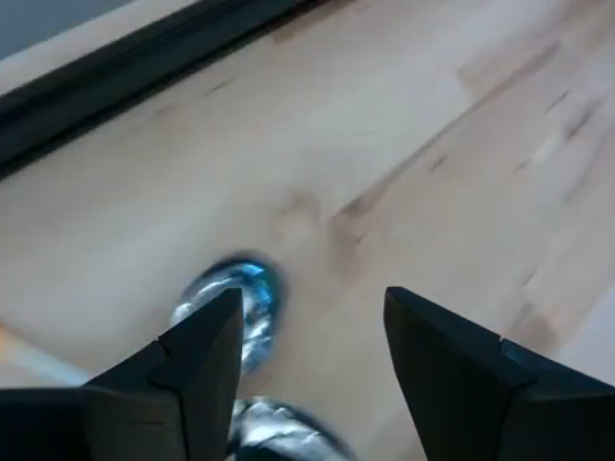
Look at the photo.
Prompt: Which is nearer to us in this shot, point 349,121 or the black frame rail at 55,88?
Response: the black frame rail at 55,88

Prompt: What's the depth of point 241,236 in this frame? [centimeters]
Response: about 19 centimeters

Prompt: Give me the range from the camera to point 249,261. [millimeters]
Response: about 185 millimeters

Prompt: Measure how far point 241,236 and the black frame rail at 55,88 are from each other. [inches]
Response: about 4 inches

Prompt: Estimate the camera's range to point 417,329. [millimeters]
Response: about 87 millimeters

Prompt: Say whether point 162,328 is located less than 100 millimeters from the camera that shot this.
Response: nope

